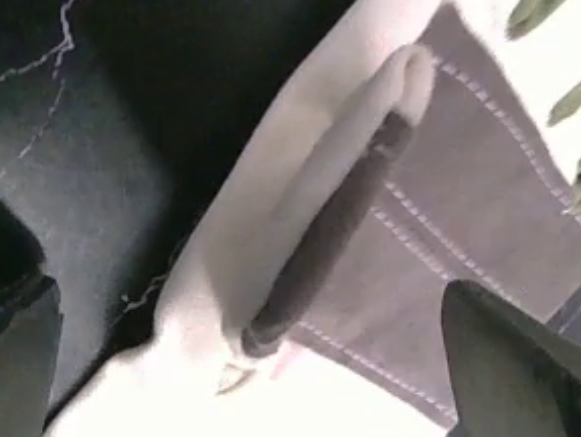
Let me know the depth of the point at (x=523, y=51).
Approx. 7.0 in.

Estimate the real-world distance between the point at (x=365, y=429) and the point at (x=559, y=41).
Approx. 4.6 in.

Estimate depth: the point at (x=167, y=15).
Approx. 5.4 in.

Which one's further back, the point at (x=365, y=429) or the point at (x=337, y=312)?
The point at (x=365, y=429).

